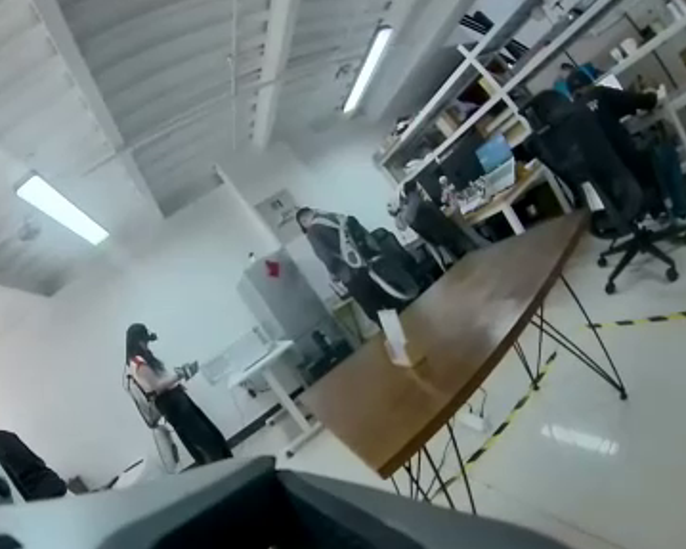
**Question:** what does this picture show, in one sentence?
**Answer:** a tilted shot of a workshop-like office with a wooden table, some people, and desks and shelves in the back.

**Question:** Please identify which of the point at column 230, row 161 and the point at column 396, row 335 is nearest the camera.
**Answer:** point at column 396, row 335

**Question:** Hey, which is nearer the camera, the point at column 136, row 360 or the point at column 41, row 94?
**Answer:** point at column 41, row 94

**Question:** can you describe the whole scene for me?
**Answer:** it's a tilted view of a bright workspace with white walls and long ceiling lights. a brown wooden table with thin black legs stands in the middle, with a few people around the room, one of them wearing a headset. there are cluttered desks and shelves at the upper right, and yellow and black striped tape on the floor.

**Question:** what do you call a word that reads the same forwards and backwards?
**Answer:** a palindrome

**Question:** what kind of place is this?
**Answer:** an indoor workspace or lab

